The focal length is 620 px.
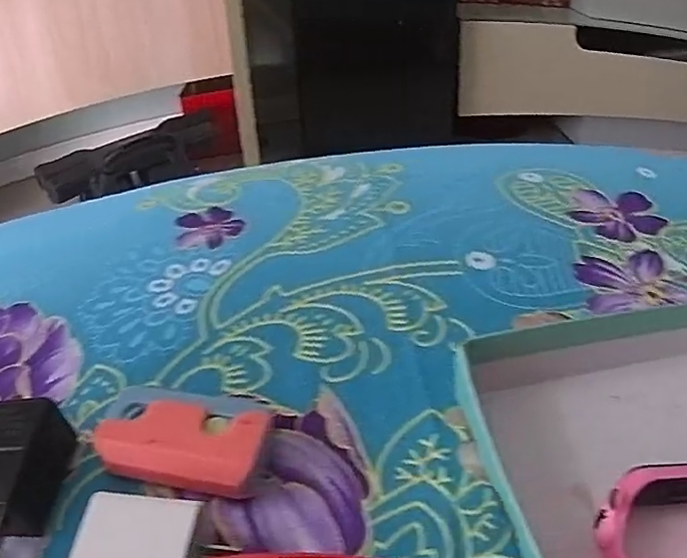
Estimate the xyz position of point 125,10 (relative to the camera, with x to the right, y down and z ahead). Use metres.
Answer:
(-0.476, -0.626, 1.231)

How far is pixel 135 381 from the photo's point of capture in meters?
0.272

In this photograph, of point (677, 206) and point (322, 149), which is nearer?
point (677, 206)

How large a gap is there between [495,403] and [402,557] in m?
0.080

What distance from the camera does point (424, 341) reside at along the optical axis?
0.282 metres

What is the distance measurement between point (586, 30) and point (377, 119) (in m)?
0.521

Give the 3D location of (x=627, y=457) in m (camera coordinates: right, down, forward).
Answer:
(0.112, 0.066, 0.216)

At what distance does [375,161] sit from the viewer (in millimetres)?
419

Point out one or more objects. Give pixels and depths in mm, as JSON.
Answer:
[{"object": "salmon block", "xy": [186, 448], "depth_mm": 219}, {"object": "black adapter", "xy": [14, 468], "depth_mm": 206}, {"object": "tray", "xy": [676, 428], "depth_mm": 226}, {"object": "pink watch", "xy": [676, 537], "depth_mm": 184}, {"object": "white charger", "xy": [133, 547], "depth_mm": 179}]

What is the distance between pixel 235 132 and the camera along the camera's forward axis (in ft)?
4.611

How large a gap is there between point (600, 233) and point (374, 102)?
0.998 m

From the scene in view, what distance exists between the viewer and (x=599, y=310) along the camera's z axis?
0.961 ft

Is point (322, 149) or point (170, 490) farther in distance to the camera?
point (322, 149)

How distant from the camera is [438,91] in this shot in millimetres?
1280

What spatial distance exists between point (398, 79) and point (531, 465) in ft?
3.768

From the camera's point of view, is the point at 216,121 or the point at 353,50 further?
the point at 216,121

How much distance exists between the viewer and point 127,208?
400mm

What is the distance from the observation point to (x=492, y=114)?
1.345 m
